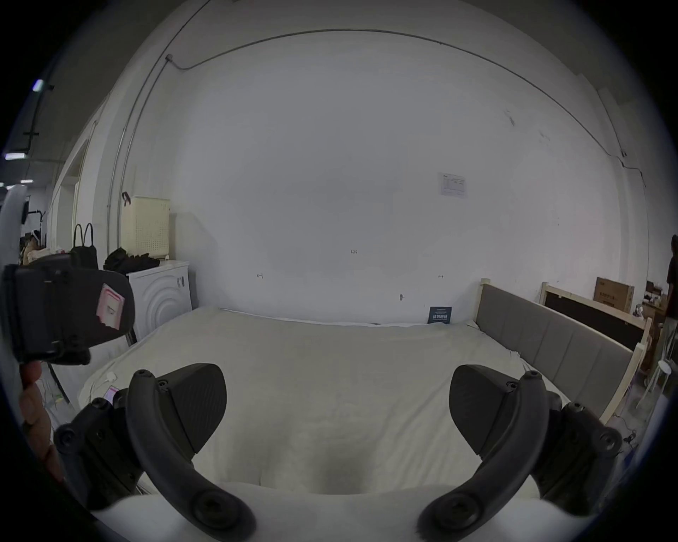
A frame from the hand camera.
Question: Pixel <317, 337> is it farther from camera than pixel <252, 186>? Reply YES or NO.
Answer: NO

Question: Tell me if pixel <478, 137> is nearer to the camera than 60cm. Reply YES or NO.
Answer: NO

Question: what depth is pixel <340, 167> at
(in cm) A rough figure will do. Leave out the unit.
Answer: 120

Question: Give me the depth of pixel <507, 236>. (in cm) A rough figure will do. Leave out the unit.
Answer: 119

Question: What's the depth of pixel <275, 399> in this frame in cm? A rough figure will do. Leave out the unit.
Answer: 56

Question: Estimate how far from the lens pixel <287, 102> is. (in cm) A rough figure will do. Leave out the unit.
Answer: 114

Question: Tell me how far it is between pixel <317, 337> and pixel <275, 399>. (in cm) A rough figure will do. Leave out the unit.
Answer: 50

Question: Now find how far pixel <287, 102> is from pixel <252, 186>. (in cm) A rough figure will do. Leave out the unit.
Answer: 72

